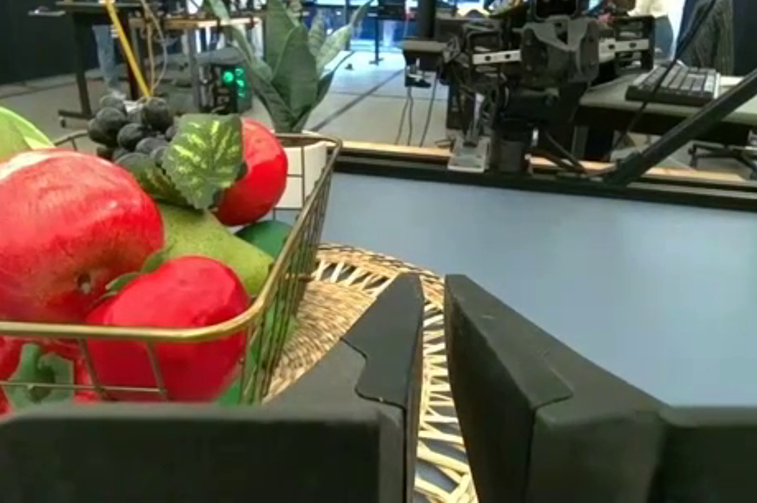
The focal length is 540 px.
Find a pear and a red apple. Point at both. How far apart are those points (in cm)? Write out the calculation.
Pear: pixel (199, 237), depth ≈ 29.2 cm
Red apple: pixel (250, 199), depth ≈ 38.3 cm
Offset across the image ≈ 2.4 cm
Depth offset = 38.3 - 29.2 = 9.1 cm
Total distance = √(offset across the image² + depth offset²) = √(2.4² + 9.1²) = 9.4 cm
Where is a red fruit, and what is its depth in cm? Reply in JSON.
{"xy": [56, 217], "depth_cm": 21.1}
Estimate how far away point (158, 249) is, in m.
0.252
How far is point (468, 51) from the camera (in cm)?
58.8
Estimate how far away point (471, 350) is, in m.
0.082
